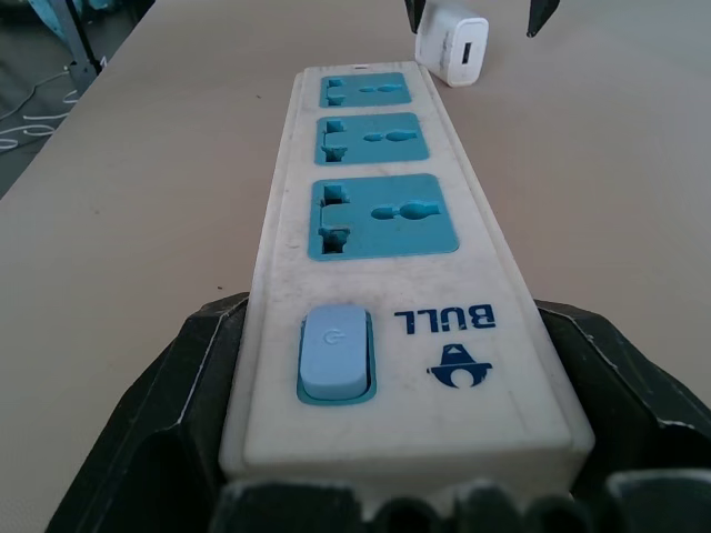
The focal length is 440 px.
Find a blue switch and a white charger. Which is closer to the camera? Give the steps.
Blue switch: pixel (334, 341), depth ≈ 7.2 cm
White charger: pixel (452, 33), depth ≈ 24.3 cm
Compare the depths: 7.2 < 24.3
Closer to the camera: blue switch
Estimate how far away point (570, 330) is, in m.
0.073
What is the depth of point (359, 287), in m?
0.086
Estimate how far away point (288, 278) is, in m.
0.089
